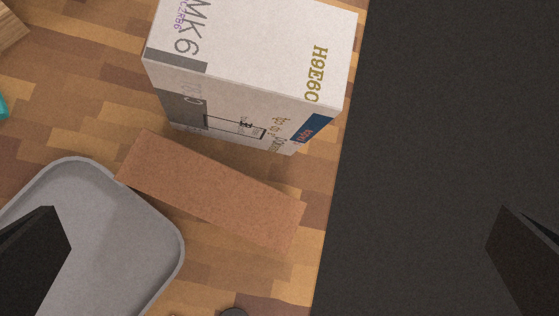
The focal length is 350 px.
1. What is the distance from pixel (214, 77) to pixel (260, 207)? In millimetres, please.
94 millimeters.
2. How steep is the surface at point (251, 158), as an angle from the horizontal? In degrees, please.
0°.
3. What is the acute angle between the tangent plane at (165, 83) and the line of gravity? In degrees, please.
0°.
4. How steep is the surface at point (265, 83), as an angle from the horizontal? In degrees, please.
0°.
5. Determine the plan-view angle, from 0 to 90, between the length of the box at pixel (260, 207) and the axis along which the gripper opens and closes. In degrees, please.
24°.
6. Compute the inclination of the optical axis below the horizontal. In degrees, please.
76°.
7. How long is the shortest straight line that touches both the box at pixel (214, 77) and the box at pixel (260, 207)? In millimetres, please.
13 millimeters.
